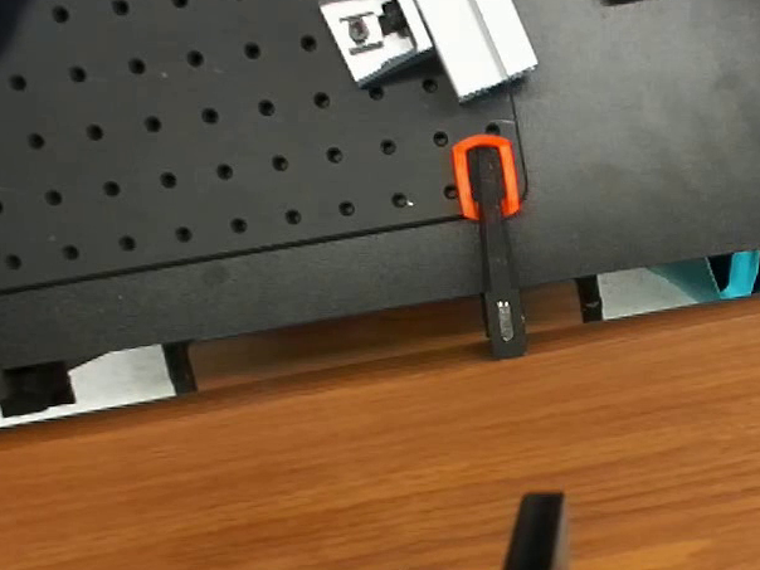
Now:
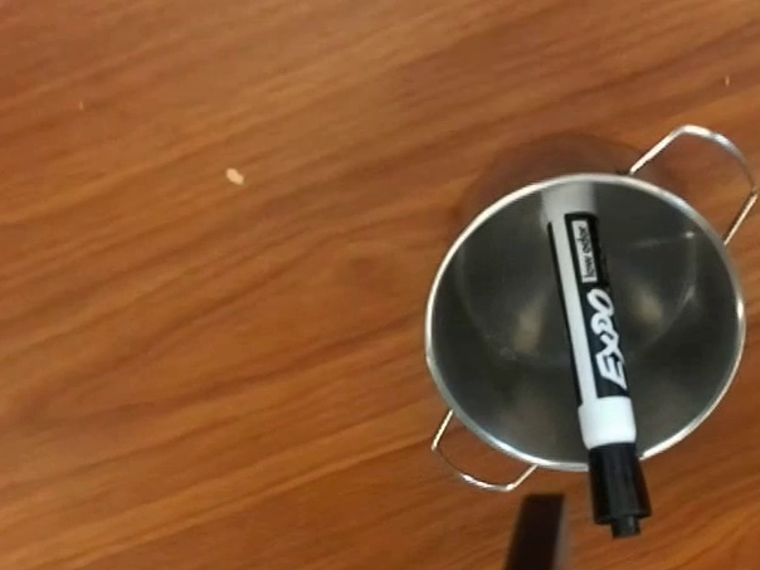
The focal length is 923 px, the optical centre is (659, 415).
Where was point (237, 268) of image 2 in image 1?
out of view
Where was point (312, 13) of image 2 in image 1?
[133, 501]
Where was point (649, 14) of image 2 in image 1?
[354, 529]
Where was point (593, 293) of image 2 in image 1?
out of view
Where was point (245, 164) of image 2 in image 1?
out of view
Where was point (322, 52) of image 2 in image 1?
[134, 522]
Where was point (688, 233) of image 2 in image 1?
out of view
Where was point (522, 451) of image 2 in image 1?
out of view
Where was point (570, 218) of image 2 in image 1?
out of view
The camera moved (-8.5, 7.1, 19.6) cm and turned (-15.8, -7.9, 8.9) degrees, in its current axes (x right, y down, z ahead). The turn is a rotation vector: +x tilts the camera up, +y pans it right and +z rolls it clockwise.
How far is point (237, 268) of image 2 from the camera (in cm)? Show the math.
In image 1: out of view, so can't triangulate
Depth ~ 31.7 cm
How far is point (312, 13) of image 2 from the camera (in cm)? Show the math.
In image 1: (133, 501)
Lens distortion: small
Corrected for the turn = (133, 501) rotated by (15.8, 7.9, -8.9) degrees = (289, 314)
Shift in y = 314 - 13 = 301 px
Pixels from centre = 314 - 415 = -101 px
Depth = (focal length * move down - pixels from centre * move ahead) / shift = (923 * 7.1 - (-101) * 19.6) / 301 = (6553.3 - (-1979.6)) / 301 = 8532.9 / 301 = 28.3 cm
